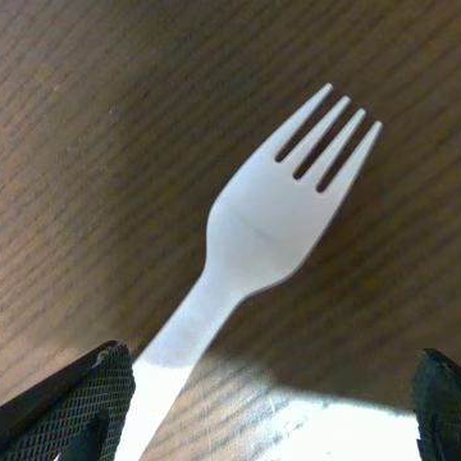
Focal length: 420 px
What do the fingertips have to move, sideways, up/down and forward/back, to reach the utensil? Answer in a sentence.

Getting the fingertips onto the utensil requires moving 0.001 m to the right, 0.030 m up and 0.028 m forward.

